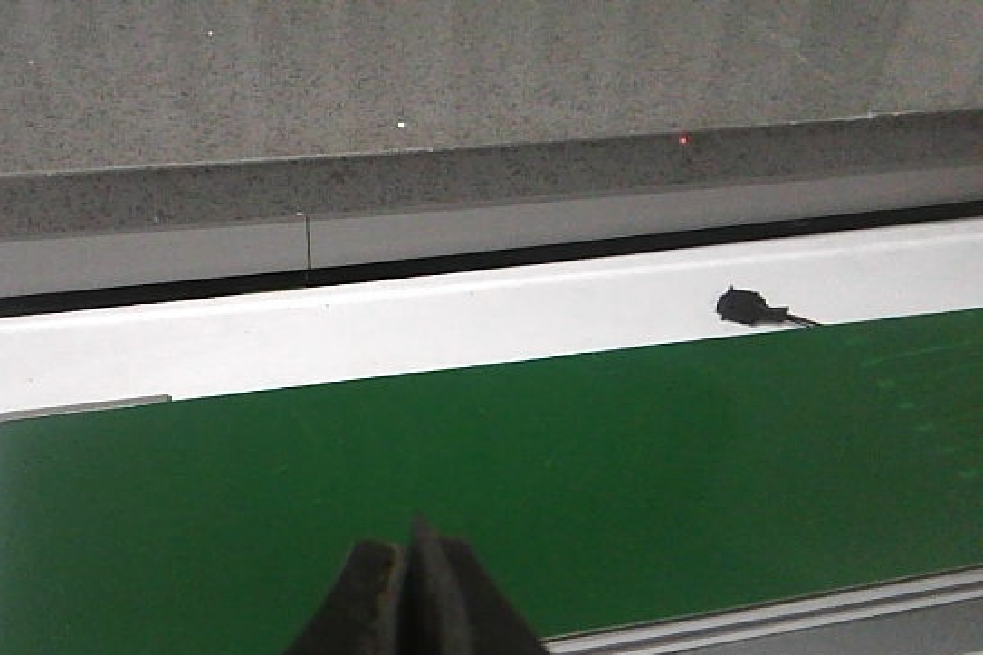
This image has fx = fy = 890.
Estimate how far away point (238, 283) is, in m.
0.58
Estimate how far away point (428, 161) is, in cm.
53.5
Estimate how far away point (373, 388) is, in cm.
41.5
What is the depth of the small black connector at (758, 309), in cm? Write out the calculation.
Actual span ≈ 6.3 cm
Edges: (717, 301), (813, 320)
Apparent span = sqrt((813 - 717)^2 + (320 - 301)^2) = 98 px
Distance from the camera = focal length * actual span / apparent span = 890 * 6.3 / 98 = 57.2 cm
